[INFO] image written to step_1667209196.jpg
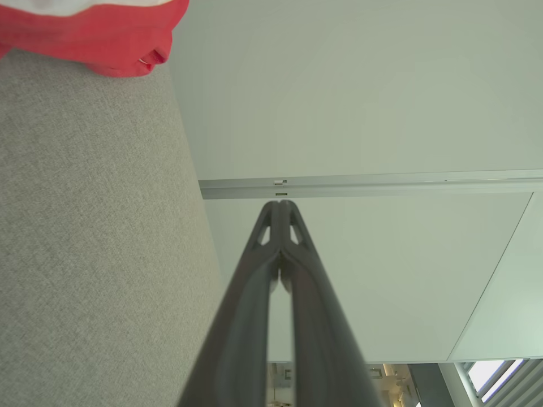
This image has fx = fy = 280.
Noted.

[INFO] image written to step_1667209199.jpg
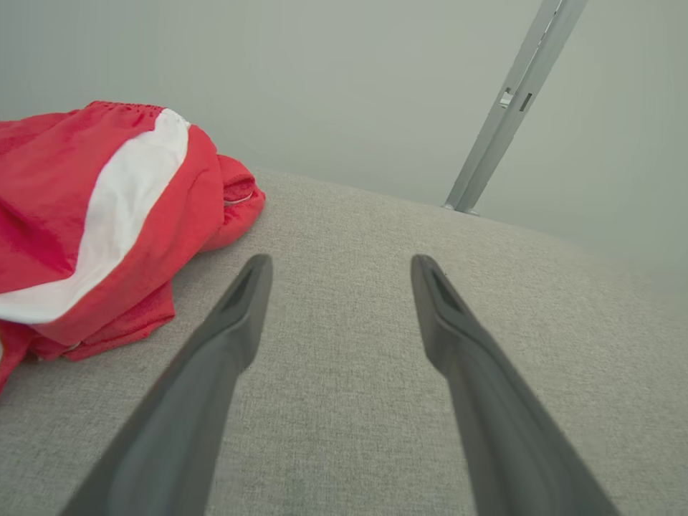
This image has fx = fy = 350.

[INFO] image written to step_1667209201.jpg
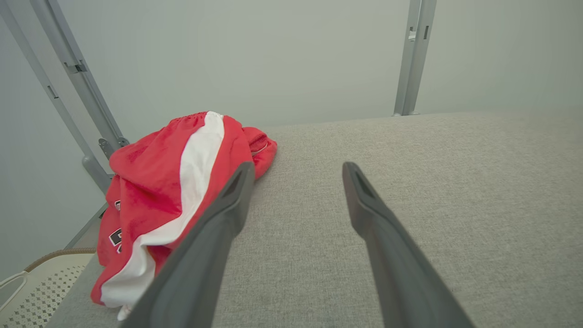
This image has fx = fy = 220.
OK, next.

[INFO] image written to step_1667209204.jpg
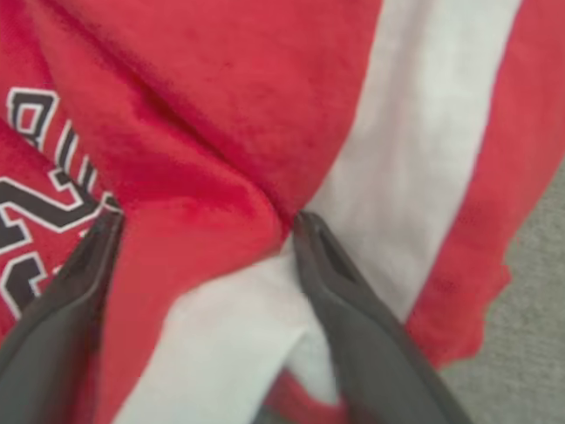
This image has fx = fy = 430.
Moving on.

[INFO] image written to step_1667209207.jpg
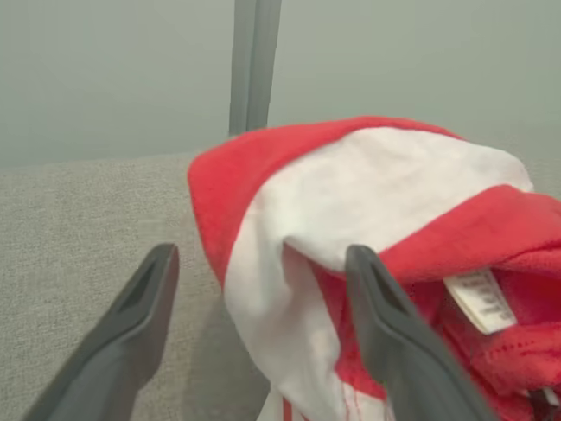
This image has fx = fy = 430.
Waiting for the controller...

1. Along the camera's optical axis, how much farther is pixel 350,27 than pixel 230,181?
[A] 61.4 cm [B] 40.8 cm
A
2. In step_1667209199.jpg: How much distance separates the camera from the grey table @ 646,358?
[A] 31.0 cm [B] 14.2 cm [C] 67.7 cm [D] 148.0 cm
A
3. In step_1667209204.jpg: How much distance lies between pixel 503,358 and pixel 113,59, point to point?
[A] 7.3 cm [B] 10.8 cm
B
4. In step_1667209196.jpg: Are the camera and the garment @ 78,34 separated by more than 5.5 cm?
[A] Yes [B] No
A
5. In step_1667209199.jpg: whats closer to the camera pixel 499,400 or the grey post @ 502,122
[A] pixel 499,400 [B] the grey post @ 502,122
A
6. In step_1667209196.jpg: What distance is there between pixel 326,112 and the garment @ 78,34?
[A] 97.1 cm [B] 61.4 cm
B
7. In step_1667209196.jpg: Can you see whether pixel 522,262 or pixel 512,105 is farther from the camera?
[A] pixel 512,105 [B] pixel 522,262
B
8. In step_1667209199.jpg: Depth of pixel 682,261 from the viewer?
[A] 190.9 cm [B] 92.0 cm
B
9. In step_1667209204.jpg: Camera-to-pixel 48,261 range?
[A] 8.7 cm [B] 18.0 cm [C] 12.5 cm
A
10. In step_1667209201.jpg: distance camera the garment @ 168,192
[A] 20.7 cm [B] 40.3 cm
A
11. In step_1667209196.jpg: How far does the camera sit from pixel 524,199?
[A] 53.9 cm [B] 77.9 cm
B
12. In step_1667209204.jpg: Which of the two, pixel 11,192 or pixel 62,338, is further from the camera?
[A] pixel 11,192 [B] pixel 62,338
A
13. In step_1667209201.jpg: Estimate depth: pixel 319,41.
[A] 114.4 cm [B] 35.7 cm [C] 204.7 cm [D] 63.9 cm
D
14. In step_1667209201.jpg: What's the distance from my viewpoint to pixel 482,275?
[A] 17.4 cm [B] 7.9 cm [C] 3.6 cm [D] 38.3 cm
A
